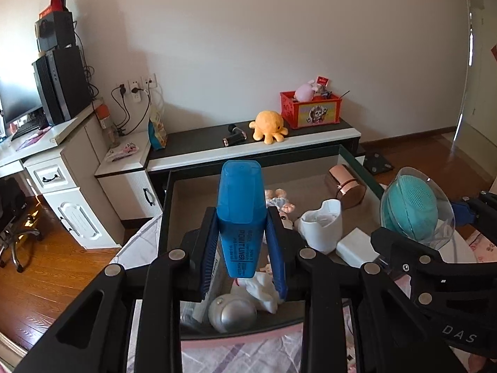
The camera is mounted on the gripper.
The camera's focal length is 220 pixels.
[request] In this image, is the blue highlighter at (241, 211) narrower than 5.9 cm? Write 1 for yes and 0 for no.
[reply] 1
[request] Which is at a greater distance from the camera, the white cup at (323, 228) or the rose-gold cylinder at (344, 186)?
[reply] The rose-gold cylinder is further away.
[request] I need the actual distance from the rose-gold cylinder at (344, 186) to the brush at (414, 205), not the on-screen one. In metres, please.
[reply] Just about 0.171 m.
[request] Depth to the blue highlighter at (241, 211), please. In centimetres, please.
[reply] Roughly 10.2 cm.
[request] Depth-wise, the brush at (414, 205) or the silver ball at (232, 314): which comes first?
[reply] The brush is the nearer one.
